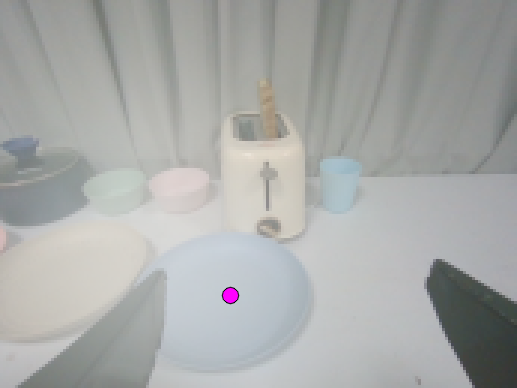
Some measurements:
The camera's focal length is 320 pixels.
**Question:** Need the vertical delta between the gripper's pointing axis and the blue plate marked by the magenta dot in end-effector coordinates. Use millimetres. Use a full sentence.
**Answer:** The vertical component of the blue plate marked by the magenta dot's offset from the gripper axis, in the wrist image, is 255mm down.

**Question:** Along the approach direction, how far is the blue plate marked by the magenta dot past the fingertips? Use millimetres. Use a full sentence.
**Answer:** The gripper's remaining advance to be level with the blue plate marked by the magenta dot is 228mm.

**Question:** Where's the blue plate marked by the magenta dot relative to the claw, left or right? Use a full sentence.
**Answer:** To bring the tool in line with the blue plate marked by the magenta dot, nudge it left.

